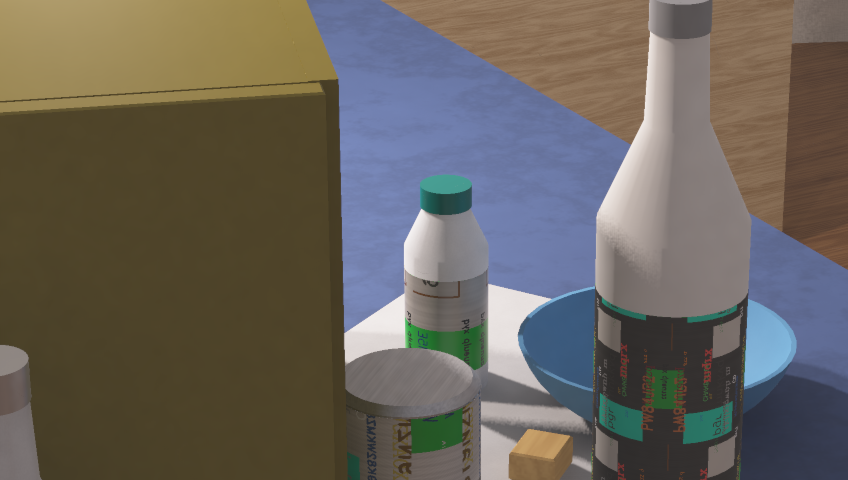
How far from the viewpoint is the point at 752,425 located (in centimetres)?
144.9

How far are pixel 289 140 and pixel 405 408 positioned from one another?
0.677ft

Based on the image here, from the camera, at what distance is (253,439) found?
1121mm

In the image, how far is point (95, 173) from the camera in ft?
3.48

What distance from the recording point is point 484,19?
3270 mm

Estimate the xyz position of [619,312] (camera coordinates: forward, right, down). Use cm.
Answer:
(124.0, 9.6, 3.5)

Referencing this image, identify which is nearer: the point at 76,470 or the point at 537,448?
the point at 76,470

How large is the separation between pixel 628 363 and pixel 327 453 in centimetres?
18.8

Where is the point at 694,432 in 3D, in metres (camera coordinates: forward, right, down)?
(1.254, 0.134, 0.095)

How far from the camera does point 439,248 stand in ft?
4.75

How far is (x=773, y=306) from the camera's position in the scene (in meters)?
1.60

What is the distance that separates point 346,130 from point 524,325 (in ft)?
1.53

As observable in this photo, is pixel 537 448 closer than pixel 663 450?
No

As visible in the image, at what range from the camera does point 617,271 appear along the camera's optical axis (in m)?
1.23

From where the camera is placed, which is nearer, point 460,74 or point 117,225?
point 117,225

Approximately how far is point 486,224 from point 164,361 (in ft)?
2.13

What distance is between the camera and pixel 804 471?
1398mm
